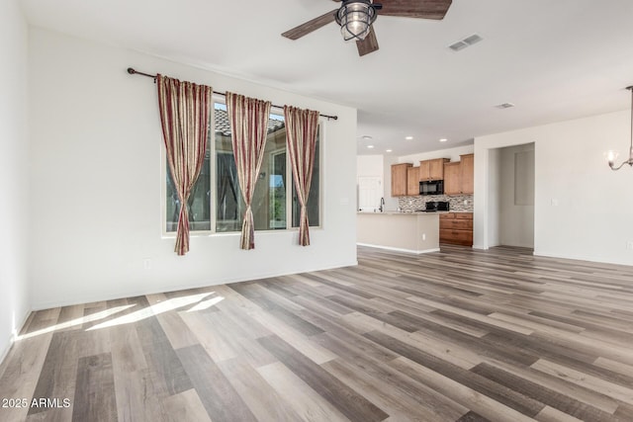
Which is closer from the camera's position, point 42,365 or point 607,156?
point 42,365

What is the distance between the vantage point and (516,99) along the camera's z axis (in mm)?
5242

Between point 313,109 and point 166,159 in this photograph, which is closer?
point 166,159

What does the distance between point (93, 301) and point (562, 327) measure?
4604 mm

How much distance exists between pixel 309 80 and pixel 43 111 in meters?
3.06

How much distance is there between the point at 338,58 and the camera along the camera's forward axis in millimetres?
3881

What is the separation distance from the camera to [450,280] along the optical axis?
4.63 metres

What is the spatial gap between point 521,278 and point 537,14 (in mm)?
3482

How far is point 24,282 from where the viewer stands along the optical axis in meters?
2.96

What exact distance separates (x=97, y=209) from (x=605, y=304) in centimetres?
558

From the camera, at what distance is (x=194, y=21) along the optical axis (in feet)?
10.2

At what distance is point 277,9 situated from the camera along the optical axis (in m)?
2.94

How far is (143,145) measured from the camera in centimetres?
375

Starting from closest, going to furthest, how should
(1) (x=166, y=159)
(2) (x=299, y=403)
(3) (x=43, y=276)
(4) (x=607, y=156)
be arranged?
(2) (x=299, y=403) < (3) (x=43, y=276) < (1) (x=166, y=159) < (4) (x=607, y=156)

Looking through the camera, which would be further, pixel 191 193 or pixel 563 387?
pixel 191 193

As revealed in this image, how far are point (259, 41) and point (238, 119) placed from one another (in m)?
1.15

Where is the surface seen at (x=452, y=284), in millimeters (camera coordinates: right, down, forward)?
(1855, 998, 4395)

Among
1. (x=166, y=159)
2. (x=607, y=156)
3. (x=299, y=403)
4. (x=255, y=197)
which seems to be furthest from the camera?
(x=607, y=156)

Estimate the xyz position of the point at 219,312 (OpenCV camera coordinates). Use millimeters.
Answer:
(-962, 1006, 3182)

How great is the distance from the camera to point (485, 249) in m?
7.92

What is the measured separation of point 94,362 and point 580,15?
487 cm

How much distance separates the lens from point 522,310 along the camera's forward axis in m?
3.27

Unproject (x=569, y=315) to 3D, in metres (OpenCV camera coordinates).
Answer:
(2.46, 1.02, 3.13)
